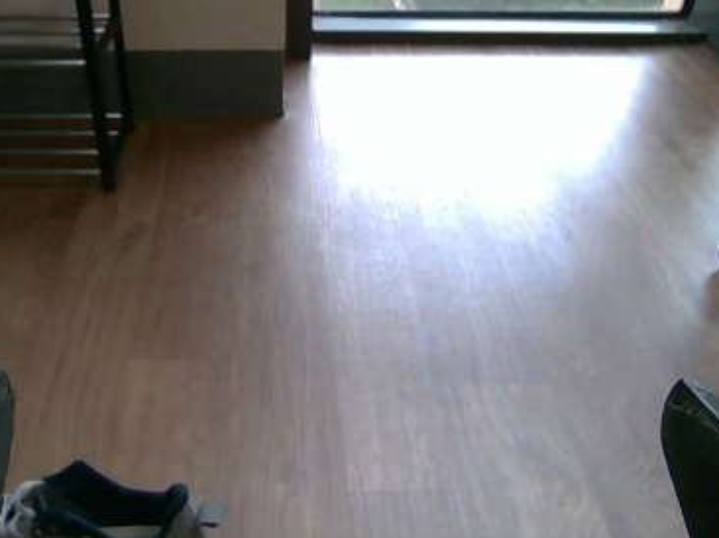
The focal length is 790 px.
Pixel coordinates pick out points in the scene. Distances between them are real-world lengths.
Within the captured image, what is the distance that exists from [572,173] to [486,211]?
0.633 ft

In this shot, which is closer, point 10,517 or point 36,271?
point 10,517

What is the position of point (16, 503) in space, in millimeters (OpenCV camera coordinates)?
(-250, 172, 556)

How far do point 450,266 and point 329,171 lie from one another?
0.29m

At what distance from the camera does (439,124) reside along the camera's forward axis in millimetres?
1371

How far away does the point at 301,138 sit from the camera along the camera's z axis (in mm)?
1306

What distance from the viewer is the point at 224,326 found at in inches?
35.18

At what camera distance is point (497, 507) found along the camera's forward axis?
0.72 m

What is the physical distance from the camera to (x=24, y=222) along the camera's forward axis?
1.05 m

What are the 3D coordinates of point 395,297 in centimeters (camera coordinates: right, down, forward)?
(4.2, 3.3, 95.8)

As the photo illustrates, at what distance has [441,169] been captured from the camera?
48.57 inches

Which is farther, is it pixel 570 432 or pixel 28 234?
pixel 28 234

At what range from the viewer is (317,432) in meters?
0.78

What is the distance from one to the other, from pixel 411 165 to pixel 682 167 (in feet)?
1.40

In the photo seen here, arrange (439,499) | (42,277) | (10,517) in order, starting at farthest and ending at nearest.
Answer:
1. (42,277)
2. (439,499)
3. (10,517)

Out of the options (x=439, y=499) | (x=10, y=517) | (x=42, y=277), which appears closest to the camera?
(x=10, y=517)

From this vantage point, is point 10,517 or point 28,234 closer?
point 10,517

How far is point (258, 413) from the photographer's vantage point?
0.79 metres

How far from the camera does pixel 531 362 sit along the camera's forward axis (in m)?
0.88

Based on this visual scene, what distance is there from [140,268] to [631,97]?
1002 mm

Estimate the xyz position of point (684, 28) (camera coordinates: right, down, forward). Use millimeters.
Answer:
(707, -529, 1759)

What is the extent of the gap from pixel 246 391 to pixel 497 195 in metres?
0.54

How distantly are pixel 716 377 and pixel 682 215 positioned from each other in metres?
0.35
